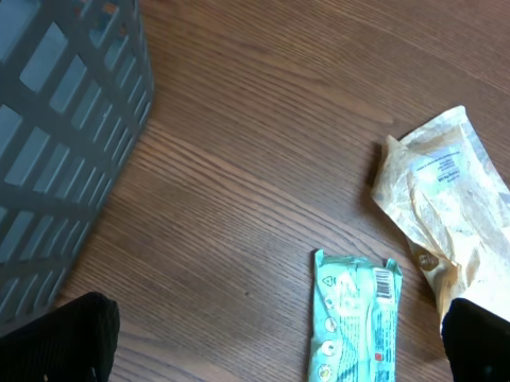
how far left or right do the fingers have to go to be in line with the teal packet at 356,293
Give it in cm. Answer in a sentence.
The lateral offset of the teal packet at 356,293 from the gripper fingertips is 6.9 cm right.
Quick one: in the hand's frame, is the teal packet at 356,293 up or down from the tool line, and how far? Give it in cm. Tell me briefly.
Move the gripper 13.5 cm down.
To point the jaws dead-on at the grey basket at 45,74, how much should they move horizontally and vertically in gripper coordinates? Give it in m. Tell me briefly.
Move 0.093 m left and 0.054 m up.
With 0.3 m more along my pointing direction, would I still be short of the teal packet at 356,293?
no
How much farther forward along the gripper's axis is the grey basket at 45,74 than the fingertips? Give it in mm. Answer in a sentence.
The forward offset of the grey basket at 45,74 from the gripper's fingertips along the gripper's pointing direction is 74 mm.
